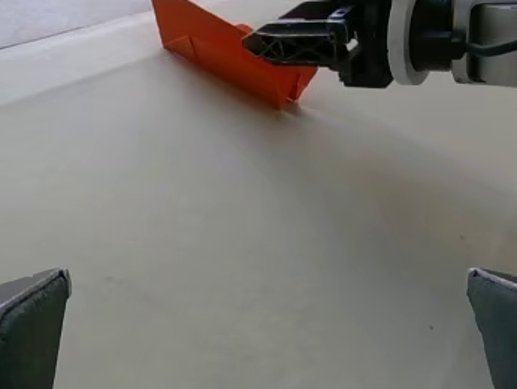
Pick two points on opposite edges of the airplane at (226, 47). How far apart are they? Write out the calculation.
Physical size ~ 12.6 cm
Opposite edges: (153, 7), (304, 91)
Size in pixels = sqrt((304 - 153)**2 + (91 - 7)**2) = 173 px
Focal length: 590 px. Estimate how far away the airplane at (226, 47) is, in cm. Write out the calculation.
Depth = focal length * physical size / size in pixels = 590 * 12.6 / 173 = 43.0 cm
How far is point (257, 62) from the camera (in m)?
0.401
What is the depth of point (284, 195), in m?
0.345
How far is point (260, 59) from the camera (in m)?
0.396
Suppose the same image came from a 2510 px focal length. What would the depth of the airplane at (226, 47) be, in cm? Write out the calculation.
Depth = focal length * physical size / size in pixels = 2510 * 12.6 / 173 = 182.8 cm
